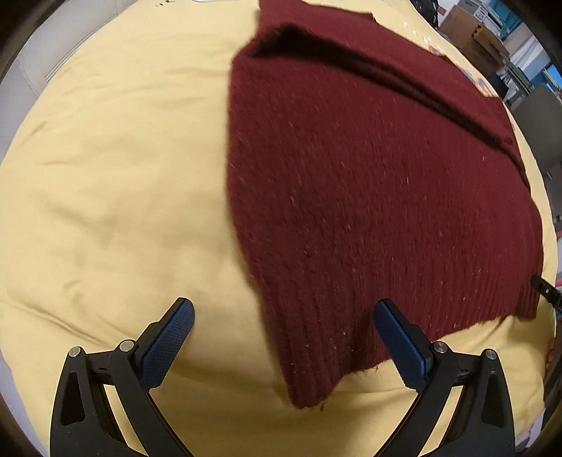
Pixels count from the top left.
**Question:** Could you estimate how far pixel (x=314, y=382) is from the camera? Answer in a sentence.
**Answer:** The camera is 11 centimetres from pixel (x=314, y=382).

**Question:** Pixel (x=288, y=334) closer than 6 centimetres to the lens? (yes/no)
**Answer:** no

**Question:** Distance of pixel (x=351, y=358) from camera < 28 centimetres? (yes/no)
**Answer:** yes

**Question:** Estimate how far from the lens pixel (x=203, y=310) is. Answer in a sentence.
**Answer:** Pixel (x=203, y=310) sits about 12 centimetres away.

